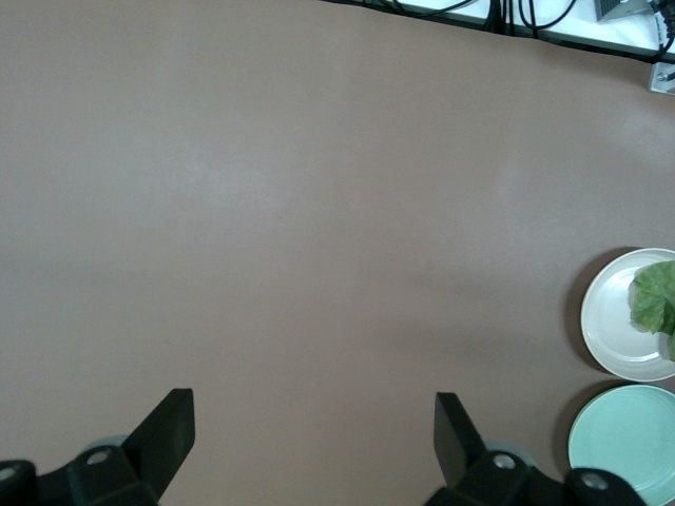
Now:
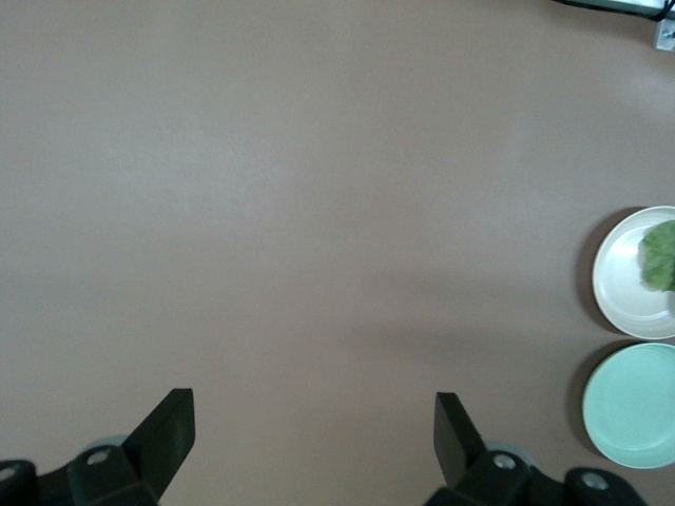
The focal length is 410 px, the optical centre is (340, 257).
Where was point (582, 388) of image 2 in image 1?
[569, 427]
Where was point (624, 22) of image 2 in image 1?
[619, 64]
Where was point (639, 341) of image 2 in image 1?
[627, 382]
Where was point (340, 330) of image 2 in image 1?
[327, 358]
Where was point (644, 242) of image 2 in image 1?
[635, 283]
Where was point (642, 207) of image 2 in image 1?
[635, 247]
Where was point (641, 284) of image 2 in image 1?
[631, 324]
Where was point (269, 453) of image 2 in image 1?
[254, 476]
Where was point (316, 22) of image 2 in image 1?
[313, 59]
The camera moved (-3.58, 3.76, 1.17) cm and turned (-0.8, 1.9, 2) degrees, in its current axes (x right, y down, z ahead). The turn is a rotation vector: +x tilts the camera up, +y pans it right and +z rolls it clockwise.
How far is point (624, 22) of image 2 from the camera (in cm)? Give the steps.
In image 1: (619, 64)
Lens distortion: small
Without the rotation = (619, 64) rotated by (0.8, -1.9, -2) degrees = (595, 52)
Shift in y = 52 − 22 = 30 px
Pixels from centre = 52 − 257 = -205 px
Depth = (focal length × move down − pixels from centre × move ahead) / shift = (410 × 3.76 − (-205) × 1.17) / 30 = (1541.6 − (-239.85)) / 30 = 1781.45 / 30 = 59.4 cm
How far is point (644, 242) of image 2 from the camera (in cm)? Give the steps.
In image 1: (635, 283)
Lens distortion: small
Without the rotation = (635, 283) rotated by (0.8, -1.9, -2) degrees = (615, 267)
Shift in x = 615 − 644 = -29 px
Pixels from centre = 615 − 340 = 275 px
Depth = (focal length × move right − pixels from centre × move ahead) / shift = (410 × (-3.58) − 275 × 1.17) / (-29) = (-1467.8 − 321.75) / (-29) = -1789.55 / (-29) = 61.7 cm
